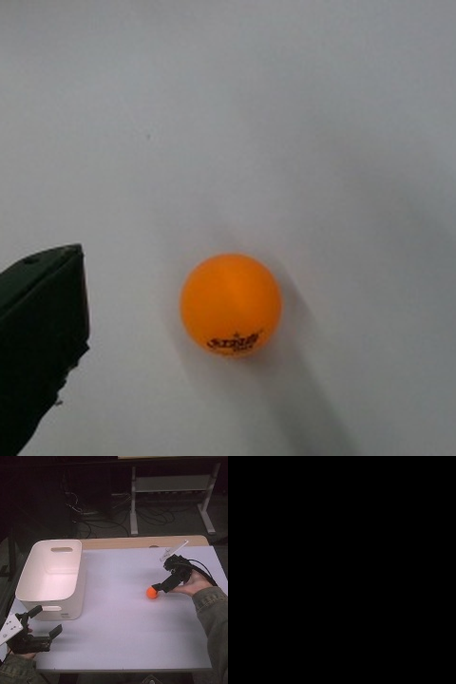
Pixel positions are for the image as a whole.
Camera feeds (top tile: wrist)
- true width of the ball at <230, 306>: 4 cm
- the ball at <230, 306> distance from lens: 15 cm
